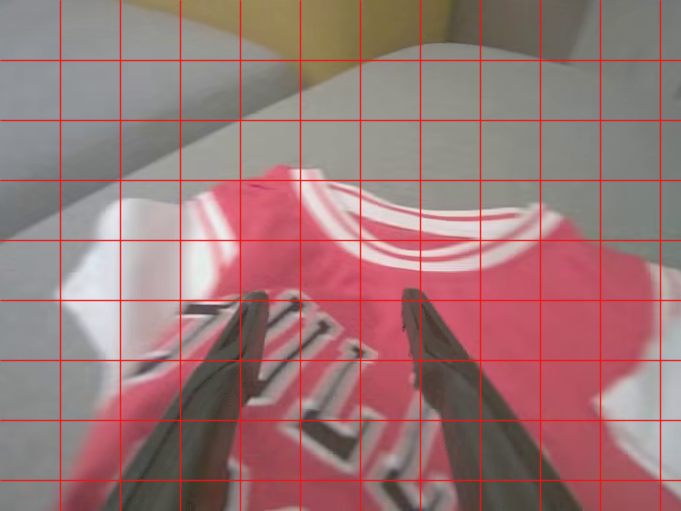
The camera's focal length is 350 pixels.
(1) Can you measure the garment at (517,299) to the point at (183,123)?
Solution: 48.3 centimeters
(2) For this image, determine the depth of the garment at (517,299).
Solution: 18.1 centimeters
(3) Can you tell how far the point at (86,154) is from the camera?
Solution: 42.1 centimeters
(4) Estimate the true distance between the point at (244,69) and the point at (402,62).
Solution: 25.5 centimeters
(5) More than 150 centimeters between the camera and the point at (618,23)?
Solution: no
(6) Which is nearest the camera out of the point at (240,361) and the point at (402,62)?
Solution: the point at (240,361)
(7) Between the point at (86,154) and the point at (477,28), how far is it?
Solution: 71.7 centimeters
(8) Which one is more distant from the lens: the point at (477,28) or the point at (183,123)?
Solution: the point at (477,28)
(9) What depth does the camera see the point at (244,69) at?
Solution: 56.4 centimeters
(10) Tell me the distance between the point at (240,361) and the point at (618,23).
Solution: 98.0 centimeters
